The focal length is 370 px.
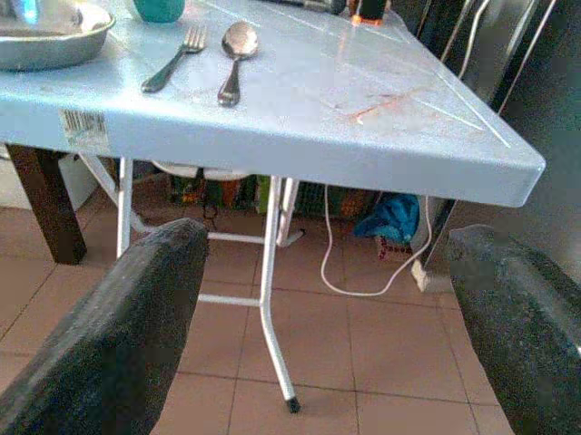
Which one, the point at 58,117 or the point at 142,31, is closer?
the point at 58,117

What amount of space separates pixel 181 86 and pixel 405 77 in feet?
0.90

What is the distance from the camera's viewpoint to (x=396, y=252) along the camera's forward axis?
1226mm

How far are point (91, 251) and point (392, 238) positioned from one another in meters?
0.97

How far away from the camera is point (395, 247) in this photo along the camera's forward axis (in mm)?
1245

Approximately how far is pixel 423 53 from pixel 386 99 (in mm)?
253

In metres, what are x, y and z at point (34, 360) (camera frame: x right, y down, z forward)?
(-0.038, 0.022, 0.055)

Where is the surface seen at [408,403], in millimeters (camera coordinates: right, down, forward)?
(281, 457, 871)

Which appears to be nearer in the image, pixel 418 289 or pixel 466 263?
pixel 466 263

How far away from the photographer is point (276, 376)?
88.6cm

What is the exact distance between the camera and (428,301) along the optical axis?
42.99 inches

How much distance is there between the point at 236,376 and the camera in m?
0.88

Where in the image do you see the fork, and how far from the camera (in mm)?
(173,61), 377 mm

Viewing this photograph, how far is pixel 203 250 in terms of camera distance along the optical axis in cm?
9.9

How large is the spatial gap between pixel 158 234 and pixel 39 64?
315 millimetres

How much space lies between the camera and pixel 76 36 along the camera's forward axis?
0.31 meters

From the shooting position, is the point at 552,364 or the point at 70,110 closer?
the point at 552,364

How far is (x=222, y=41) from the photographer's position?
1.411 feet
